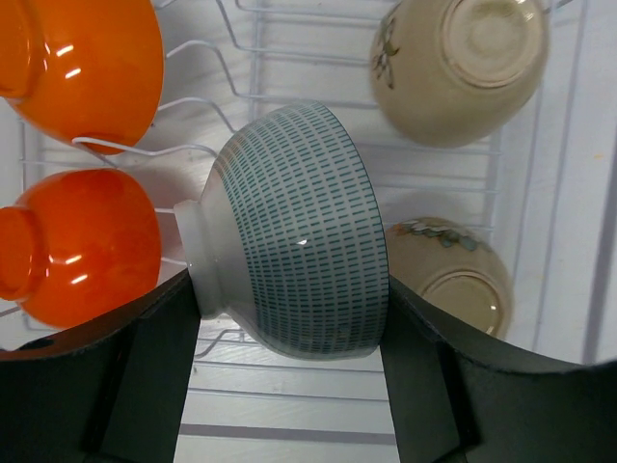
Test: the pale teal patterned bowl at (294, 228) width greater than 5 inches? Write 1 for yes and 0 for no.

0

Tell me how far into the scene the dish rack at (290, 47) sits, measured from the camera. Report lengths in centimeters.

Around 29.3 centimeters.

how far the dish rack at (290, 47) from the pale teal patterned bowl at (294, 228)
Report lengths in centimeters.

It's about 22.9 centimeters.

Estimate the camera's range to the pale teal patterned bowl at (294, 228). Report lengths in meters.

Somewhere near 0.115 meters.

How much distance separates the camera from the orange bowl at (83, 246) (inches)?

Close to 8.1 inches.

